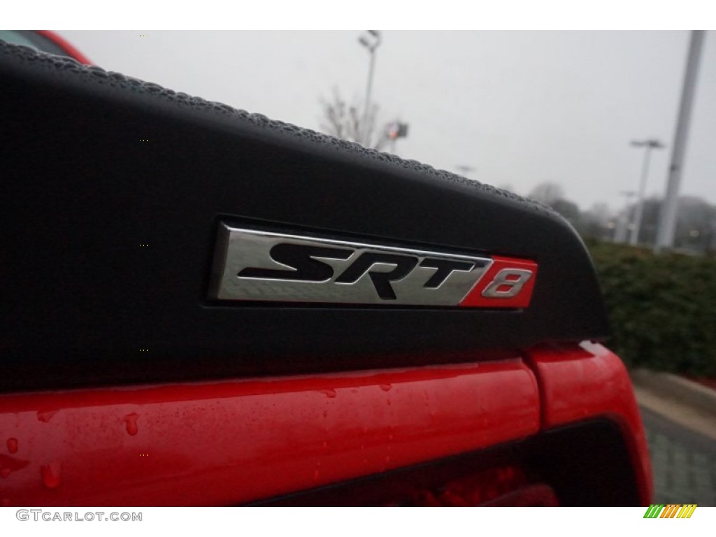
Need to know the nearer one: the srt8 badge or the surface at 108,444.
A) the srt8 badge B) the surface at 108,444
B)
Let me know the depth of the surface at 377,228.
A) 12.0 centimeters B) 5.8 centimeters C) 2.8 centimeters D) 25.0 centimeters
D)
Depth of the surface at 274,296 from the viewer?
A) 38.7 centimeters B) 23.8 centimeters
B)
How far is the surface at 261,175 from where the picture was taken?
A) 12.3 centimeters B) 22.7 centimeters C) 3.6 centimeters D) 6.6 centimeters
B)
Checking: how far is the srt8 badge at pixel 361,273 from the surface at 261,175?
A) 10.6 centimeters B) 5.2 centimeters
B)
